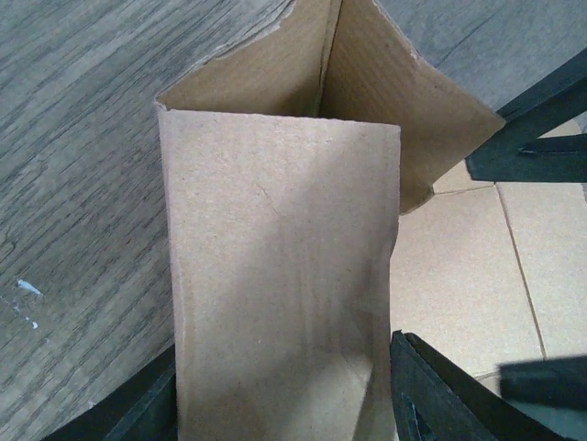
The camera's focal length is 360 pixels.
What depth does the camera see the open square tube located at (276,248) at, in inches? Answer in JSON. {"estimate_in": 3.1}
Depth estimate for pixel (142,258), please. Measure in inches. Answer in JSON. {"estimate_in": 6.9}
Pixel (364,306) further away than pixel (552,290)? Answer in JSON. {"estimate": false}
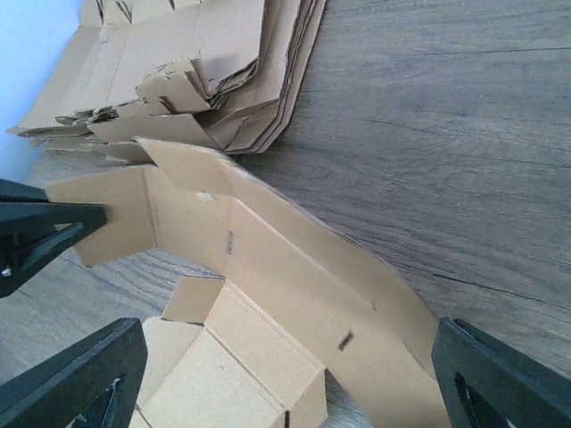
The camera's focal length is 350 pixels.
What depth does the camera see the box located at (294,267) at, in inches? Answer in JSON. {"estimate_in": 8.5}
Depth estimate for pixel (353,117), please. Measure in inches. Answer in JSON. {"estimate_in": 14.8}
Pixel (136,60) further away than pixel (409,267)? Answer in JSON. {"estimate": true}
